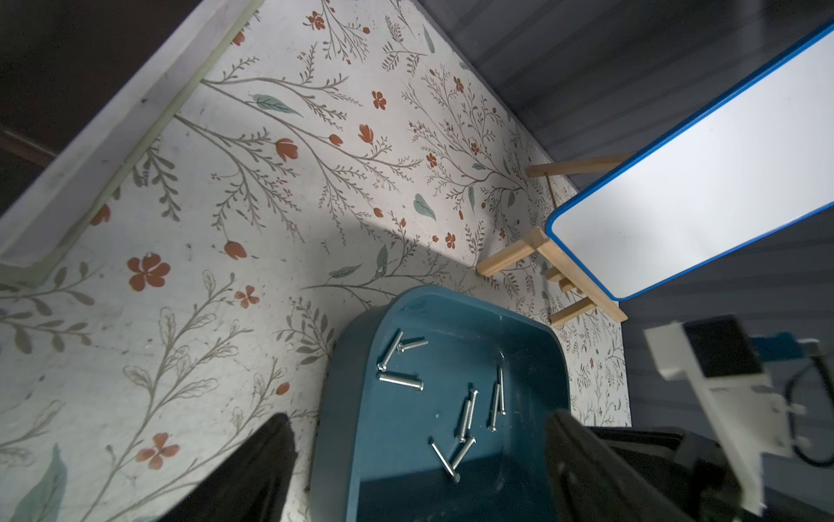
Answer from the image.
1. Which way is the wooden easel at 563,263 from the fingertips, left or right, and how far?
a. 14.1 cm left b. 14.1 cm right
b.
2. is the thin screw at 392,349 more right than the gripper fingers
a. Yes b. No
b.
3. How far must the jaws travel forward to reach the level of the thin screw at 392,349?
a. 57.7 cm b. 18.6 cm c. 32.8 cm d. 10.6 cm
d.
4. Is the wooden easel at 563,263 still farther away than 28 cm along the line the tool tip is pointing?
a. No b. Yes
a.
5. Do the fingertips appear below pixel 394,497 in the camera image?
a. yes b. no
b.
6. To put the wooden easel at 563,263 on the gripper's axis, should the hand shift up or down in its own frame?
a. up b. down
b.
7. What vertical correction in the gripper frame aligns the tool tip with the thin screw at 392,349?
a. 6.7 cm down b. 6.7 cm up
a.
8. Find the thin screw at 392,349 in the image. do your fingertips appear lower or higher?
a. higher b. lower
b.
